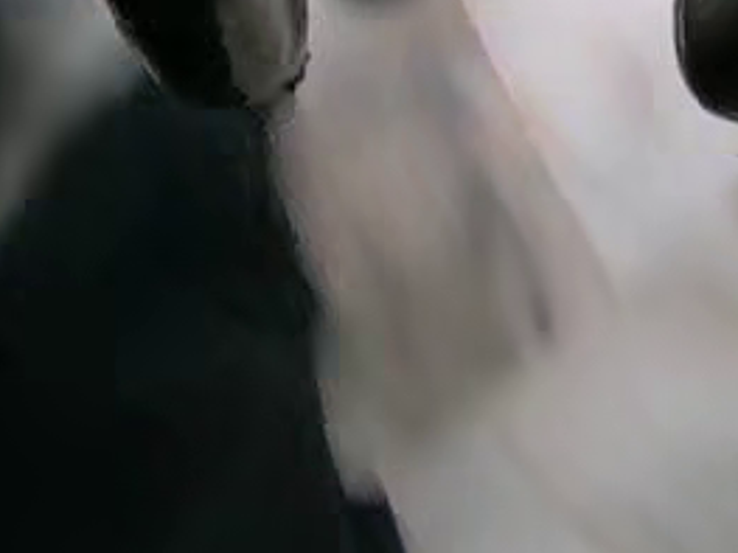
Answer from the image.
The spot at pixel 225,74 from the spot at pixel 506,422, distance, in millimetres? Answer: 547
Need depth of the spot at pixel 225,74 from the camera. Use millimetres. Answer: 93
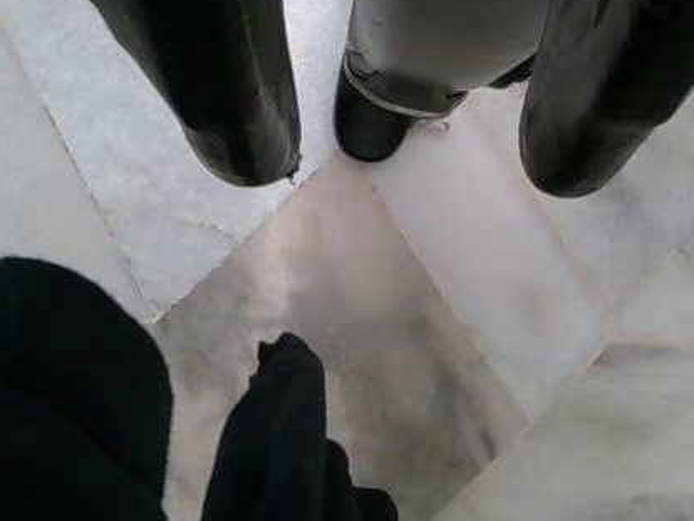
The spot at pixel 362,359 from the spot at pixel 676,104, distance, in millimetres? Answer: 576
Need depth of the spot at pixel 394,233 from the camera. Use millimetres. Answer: 628
